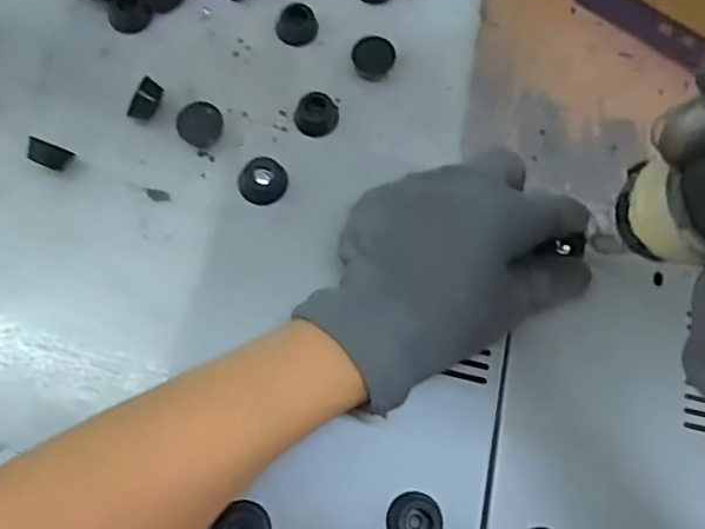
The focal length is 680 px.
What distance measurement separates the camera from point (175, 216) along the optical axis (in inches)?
14.20

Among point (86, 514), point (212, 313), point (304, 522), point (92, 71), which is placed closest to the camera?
point (86, 514)

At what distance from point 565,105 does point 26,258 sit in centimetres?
31.1

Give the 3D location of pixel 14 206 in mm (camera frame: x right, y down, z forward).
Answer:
(-180, -31, 354)

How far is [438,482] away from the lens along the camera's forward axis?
0.319 m

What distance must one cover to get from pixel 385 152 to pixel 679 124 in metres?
0.182

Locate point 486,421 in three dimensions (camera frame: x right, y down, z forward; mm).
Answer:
(62, 73, 327)

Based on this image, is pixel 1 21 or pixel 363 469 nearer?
pixel 363 469

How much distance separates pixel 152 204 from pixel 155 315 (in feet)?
0.203

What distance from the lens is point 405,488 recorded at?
1.042ft

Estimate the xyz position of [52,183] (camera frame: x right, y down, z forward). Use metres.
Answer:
(-0.161, -0.044, 0.356)

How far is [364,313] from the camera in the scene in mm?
281

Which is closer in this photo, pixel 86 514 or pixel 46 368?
pixel 86 514

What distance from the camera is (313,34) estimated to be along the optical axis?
1.285 ft

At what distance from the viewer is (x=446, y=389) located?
13.01 inches

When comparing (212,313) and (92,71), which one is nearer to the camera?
(212,313)

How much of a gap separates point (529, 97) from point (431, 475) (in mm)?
219

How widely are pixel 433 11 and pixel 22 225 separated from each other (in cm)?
26.5

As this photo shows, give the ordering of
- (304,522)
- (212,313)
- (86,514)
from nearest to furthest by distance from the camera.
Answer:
(86,514) → (304,522) → (212,313)

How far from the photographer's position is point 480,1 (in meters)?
0.409

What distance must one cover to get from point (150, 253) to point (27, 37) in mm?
157

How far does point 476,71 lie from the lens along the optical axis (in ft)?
1.305

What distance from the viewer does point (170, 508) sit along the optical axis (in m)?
0.263
